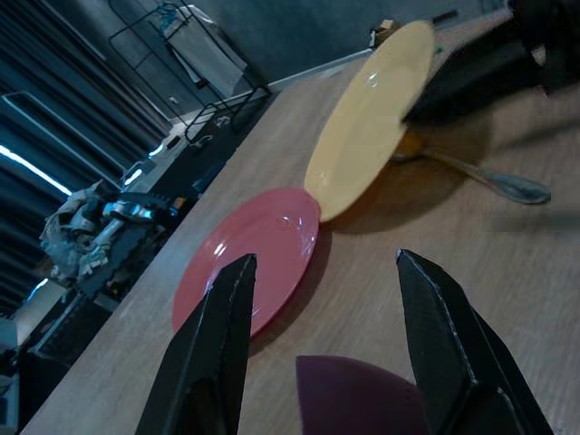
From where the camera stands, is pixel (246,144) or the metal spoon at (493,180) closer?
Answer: The closer one is the metal spoon at (493,180).
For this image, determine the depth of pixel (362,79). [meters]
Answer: 0.425 m.
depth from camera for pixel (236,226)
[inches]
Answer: Around 18.2 in.
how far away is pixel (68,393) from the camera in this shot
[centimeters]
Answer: Close to 50.6 cm.
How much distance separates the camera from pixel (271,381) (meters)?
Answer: It's about 0.291 m away.
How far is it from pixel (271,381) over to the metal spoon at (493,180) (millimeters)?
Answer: Roughly 225 mm.
